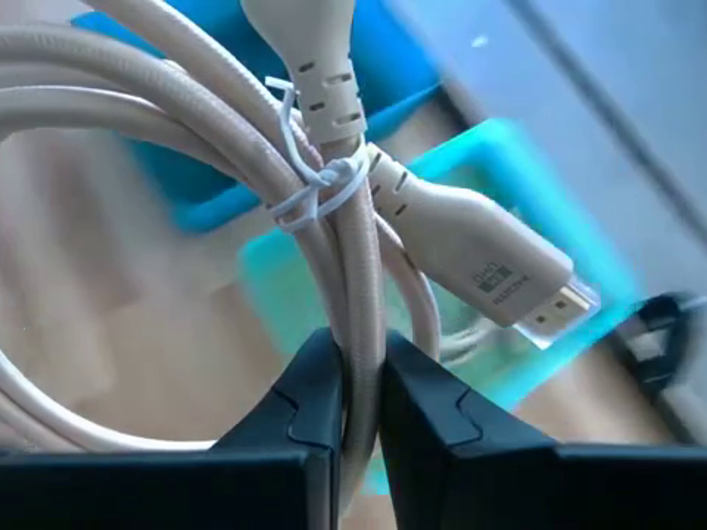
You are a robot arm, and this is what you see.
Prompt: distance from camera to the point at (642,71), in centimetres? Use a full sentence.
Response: The depth of the point at (642,71) is 190.5 centimetres.

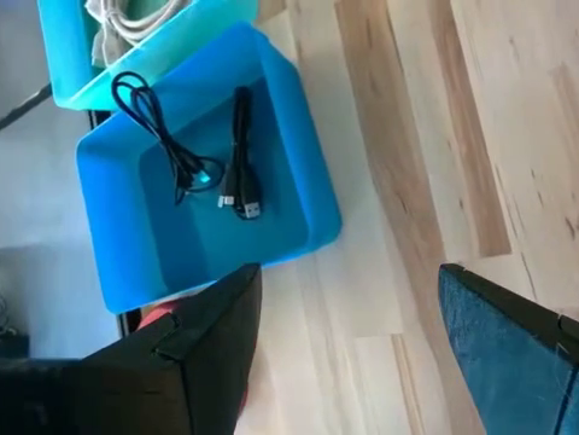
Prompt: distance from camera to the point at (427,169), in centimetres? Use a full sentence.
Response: The depth of the point at (427,169) is 29.0 centimetres.

